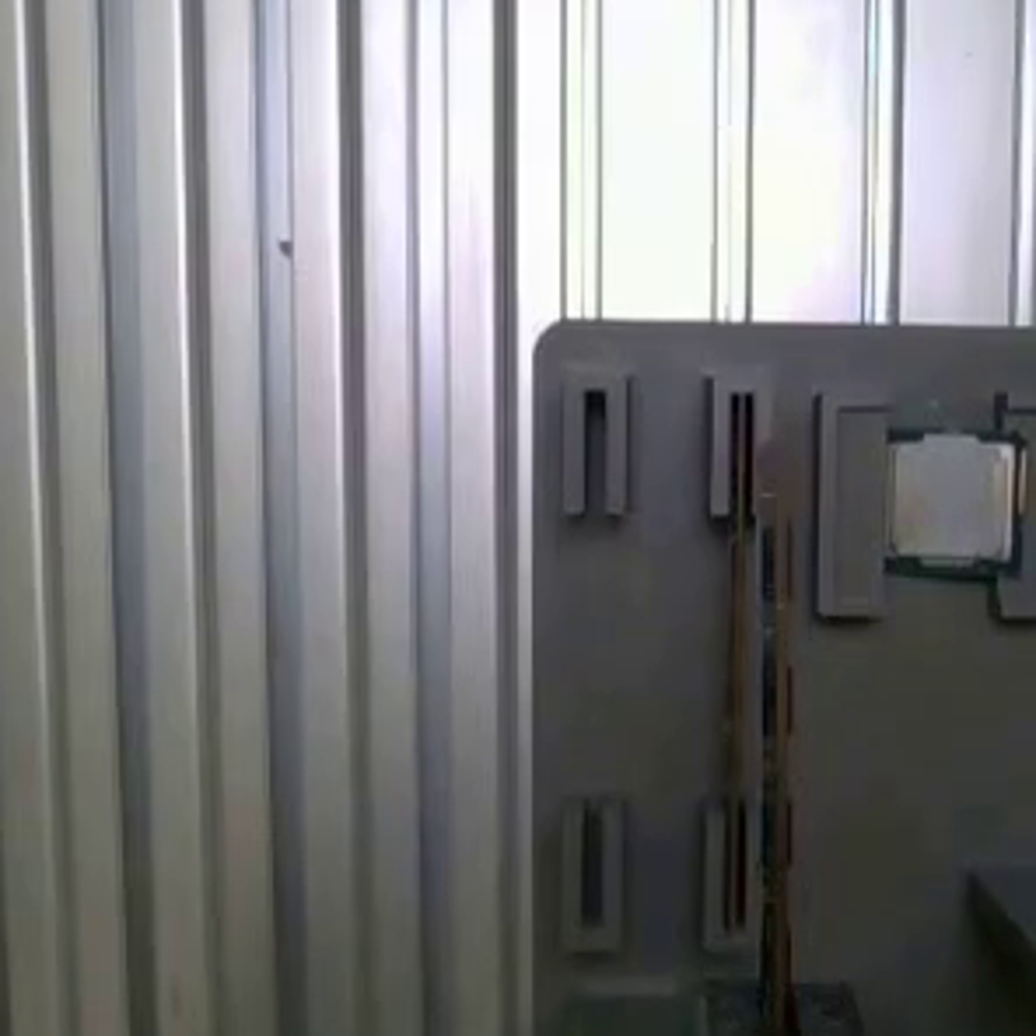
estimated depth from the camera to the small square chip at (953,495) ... 0.35 metres
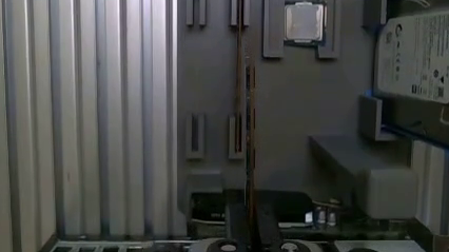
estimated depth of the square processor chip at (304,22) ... 0.35 metres
